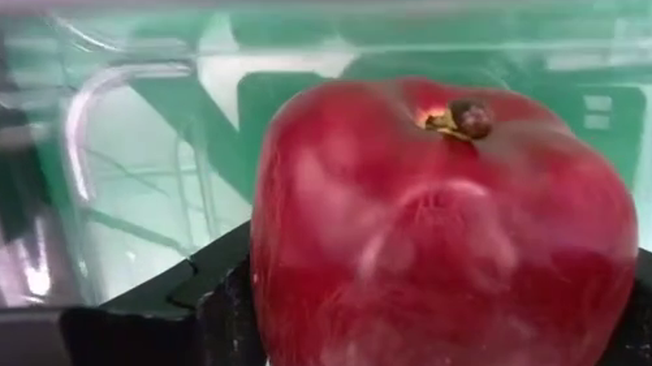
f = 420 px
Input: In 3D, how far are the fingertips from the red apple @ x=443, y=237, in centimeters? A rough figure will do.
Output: 5
